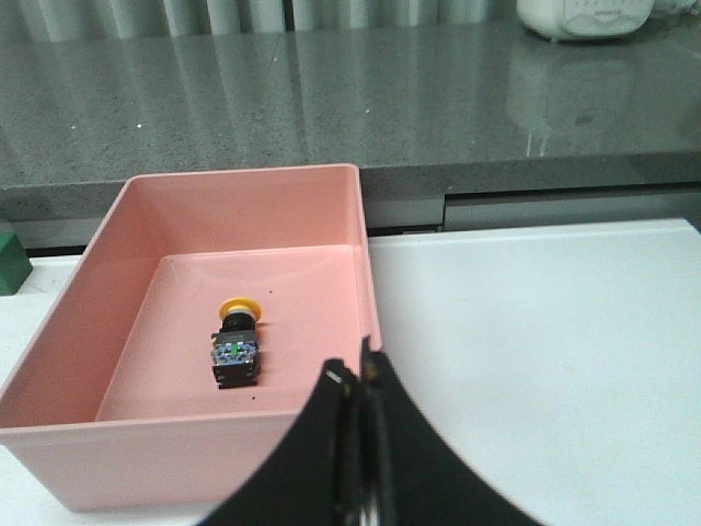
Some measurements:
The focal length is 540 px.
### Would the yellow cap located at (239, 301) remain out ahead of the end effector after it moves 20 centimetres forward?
yes

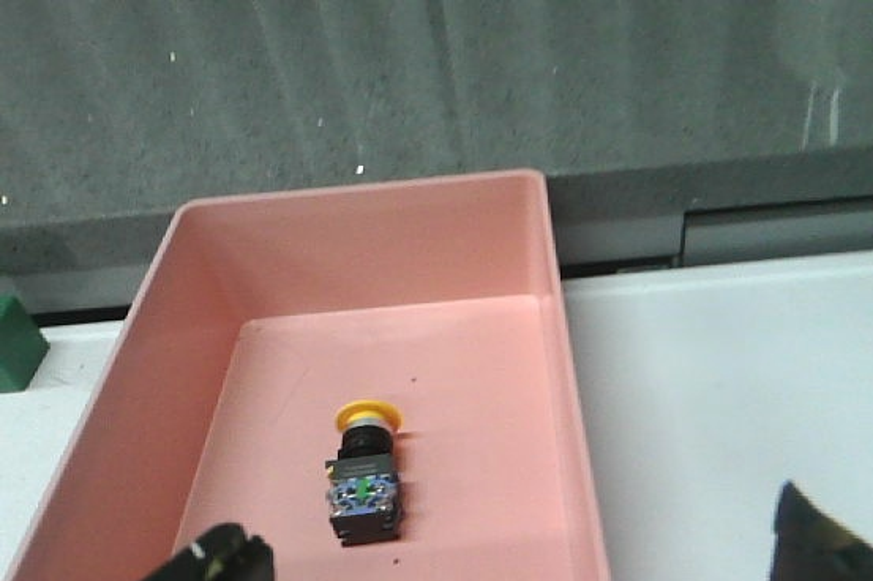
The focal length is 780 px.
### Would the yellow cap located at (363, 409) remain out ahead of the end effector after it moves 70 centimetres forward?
no

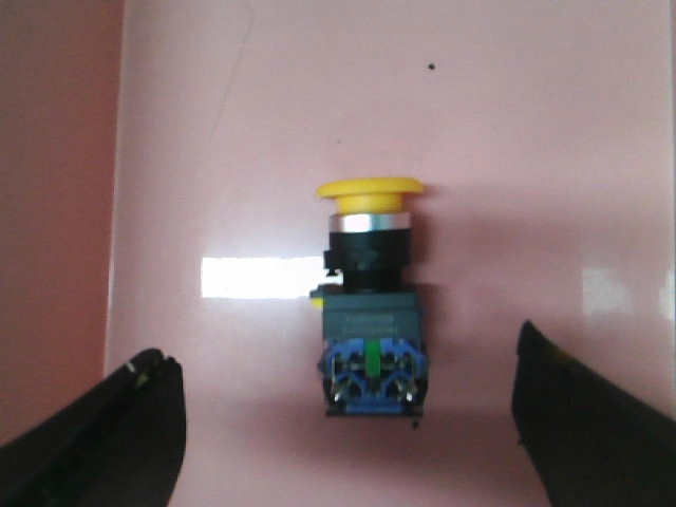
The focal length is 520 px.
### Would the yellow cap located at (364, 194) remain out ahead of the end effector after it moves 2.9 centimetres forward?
yes

